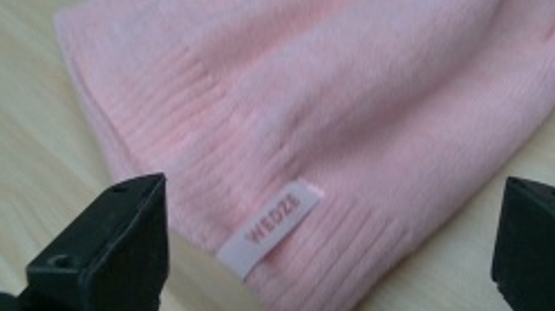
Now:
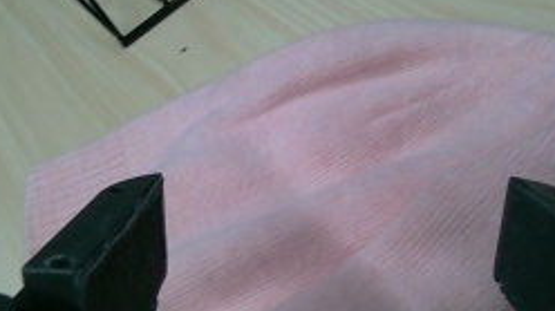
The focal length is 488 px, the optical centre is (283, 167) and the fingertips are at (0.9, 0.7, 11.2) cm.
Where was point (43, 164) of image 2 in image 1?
[68, 7]
